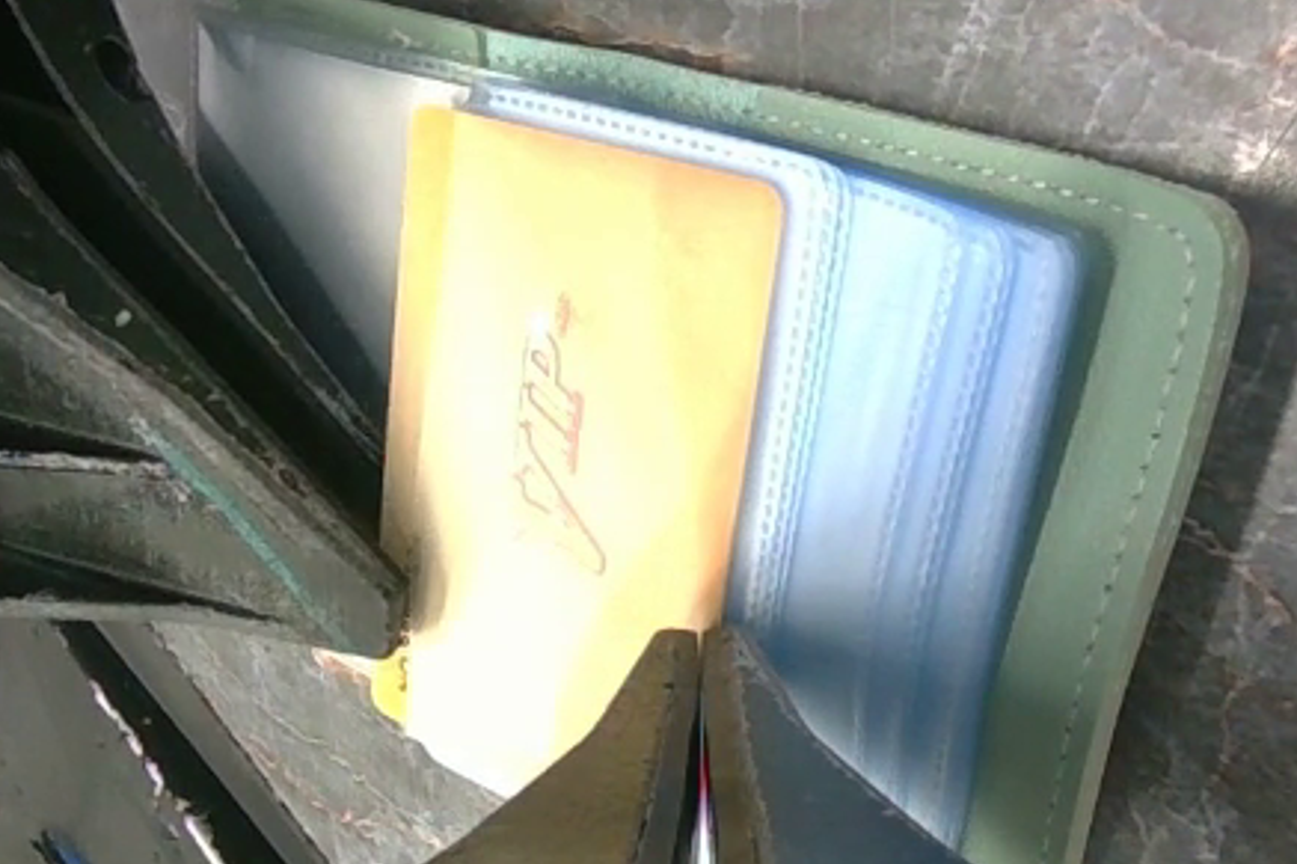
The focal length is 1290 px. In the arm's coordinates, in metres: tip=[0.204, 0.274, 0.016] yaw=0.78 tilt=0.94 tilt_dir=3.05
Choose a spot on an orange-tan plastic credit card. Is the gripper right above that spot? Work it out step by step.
Orange-tan plastic credit card: at (577, 443)
Going straight down, the gripper lands at: (764, 631)
Error right in the image ≈ -0.016 m
Error up in the image ≈ 0.023 m
Image right, in the arm's axes = (cos(yaw), sin(yaw)) = (cos(0.78), sin(0.78)) = (0.711, 0.703)
Image up, in the arm's axes = (-sin(yaw), cos(yaw)) = (-0.703, 0.711)
Move = error right × image right + error up × image up = -0.016 × (0.711, 0.703) + 0.023 × (-0.703, 0.711) = (-0.028, 0.005) m
New position = tip + move = (0.204, 0.274) + (-0.028, 0.005) = (0.176, 0.279) m
Length of the move = √((-0.028)² + 0.005²) = 0.028 m
Lined up (within 0.02 m)? 0.028 ≥ 0.02, so no
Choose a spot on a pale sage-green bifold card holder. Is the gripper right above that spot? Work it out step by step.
Pale sage-green bifold card holder: at (1141, 562)
Going straight down, the gripper lands at: (764, 631)
Error right in the image ≈ 0.051 m
Error up in the image ≈ 0.019 m
Image right, in the arm's axes = (cos(yaw), sin(yaw)) = (cos(0.78), sin(0.78)) = (0.711, 0.703)
Image up, in the arm's axes = (-sin(yaw), cos(yaw)) = (-0.703, 0.711)
Move = error right × image right + error up × image up = 0.051 × (0.711, 0.703) + 0.019 × (-0.703, 0.711) = (0.023, 0.049) m
New position = tip + move = (0.204, 0.274) + (0.023, 0.049) = (0.227, 0.323) m
Length of the move = √(0.023² + 0.049²) = 0.054 m
Lined up (within 0.02 m)? 0.054 ≥ 0.02, so no
